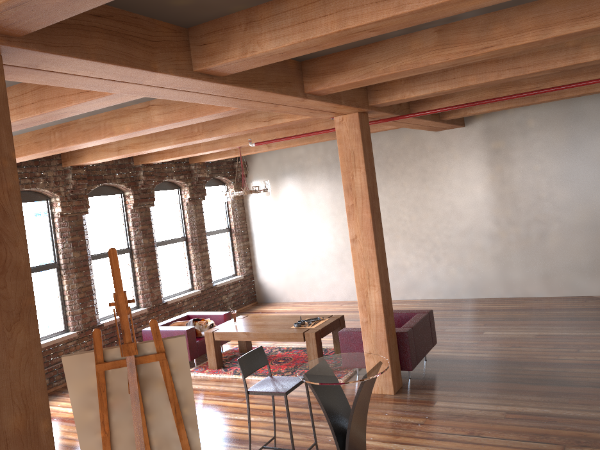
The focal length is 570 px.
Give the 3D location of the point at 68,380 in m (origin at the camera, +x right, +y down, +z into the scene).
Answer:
(-1.32, 0.89, 3.27)

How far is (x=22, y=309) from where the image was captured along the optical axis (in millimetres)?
2466

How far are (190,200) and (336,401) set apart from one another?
704cm

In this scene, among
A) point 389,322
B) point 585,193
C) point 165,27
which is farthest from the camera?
point 585,193

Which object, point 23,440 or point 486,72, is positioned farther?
point 486,72

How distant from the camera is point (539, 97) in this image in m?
7.88

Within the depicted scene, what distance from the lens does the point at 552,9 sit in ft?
12.4

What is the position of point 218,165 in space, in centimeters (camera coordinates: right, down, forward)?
(-169, -123, 1175)

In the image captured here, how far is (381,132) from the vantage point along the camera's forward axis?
35.5 ft

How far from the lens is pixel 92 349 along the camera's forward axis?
863 cm

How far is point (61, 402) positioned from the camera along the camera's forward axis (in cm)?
741

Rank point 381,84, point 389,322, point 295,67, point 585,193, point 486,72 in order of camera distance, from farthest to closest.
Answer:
point 585,193 → point 389,322 → point 381,84 → point 486,72 → point 295,67

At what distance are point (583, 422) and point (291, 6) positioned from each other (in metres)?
4.34

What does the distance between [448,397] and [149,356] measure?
3.74m

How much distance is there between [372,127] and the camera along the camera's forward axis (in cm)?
907

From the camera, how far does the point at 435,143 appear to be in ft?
34.0

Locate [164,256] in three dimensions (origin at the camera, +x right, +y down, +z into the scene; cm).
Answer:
(-248, 58, 1040)

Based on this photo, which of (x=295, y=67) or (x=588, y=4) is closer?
(x=588, y=4)

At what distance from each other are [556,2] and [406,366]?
4149 millimetres

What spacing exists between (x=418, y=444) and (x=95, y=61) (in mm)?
4090

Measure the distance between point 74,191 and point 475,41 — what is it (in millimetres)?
6397

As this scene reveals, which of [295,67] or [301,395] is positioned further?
[301,395]

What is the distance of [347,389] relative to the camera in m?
6.59
